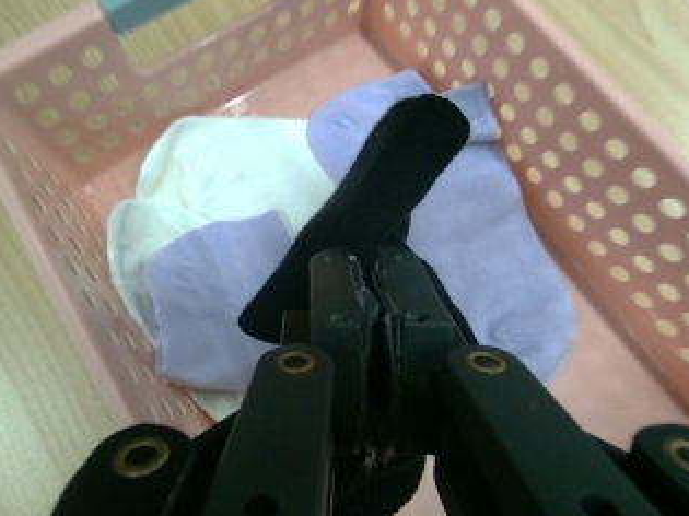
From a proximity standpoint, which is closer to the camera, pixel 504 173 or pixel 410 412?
pixel 410 412

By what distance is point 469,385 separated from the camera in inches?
2.66

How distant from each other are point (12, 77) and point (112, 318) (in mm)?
103

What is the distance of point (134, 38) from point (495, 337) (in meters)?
0.264

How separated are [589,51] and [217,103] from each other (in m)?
0.222

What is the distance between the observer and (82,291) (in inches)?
6.41

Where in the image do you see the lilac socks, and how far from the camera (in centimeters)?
[499, 248], 24.2 centimeters

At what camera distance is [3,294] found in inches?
9.12

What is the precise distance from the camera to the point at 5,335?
22.6 cm

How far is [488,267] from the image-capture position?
0.239 m

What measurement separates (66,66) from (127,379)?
5.20 inches

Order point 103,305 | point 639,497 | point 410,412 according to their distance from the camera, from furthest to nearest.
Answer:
1. point 103,305
2. point 410,412
3. point 639,497

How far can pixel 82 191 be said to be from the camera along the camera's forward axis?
0.243 meters

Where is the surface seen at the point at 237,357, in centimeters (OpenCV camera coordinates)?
(-4.7, 4.3, 20.4)

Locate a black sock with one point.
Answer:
(377, 204)

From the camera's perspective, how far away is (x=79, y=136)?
221mm

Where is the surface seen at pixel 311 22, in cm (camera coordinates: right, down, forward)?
(-1.8, -12.7, 25.6)

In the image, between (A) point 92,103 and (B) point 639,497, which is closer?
(B) point 639,497

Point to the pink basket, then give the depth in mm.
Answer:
[644, 213], 197 mm

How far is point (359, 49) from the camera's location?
0.917 ft
